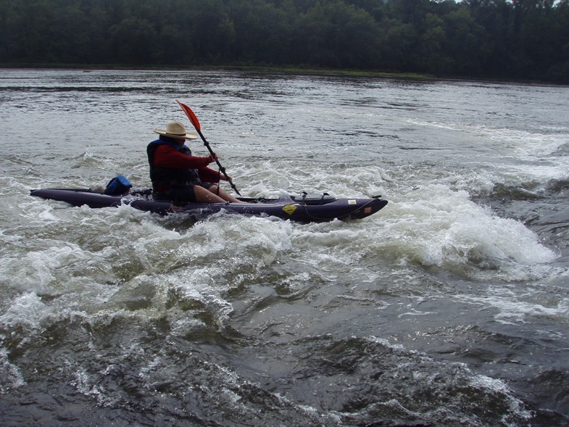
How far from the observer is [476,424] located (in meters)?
3.27

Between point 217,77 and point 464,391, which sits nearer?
point 464,391

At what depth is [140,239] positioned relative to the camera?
642 centimetres

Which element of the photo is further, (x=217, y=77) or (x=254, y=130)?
(x=217, y=77)

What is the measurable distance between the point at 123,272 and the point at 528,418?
4.12 metres

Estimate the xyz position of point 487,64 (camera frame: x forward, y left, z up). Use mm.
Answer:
(73312, -30267, 22160)

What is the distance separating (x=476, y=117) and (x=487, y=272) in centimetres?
1675

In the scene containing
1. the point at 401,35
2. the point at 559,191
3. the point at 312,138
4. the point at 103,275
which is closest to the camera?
the point at 103,275

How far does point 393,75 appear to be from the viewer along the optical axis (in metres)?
59.5

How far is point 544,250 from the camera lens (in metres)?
6.10

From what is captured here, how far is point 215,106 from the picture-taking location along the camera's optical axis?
70.4 feet

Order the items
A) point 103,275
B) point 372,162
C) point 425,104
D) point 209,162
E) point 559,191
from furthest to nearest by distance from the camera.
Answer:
point 425,104 > point 372,162 > point 559,191 > point 209,162 > point 103,275

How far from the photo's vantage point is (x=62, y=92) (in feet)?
82.8

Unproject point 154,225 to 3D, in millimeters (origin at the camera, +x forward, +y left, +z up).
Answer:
(6996, 1846, -175)

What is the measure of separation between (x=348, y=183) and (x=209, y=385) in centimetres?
655

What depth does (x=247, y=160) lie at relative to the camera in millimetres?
11602

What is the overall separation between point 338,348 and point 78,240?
4.01 metres

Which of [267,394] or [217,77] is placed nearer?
[267,394]

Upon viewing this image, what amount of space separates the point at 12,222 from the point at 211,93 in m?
20.7

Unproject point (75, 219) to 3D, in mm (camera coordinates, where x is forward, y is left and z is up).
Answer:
(7258, 3082, -86)

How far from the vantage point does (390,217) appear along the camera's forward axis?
24.0 feet

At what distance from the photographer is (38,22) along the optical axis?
60.9m

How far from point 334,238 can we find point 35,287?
3.55m
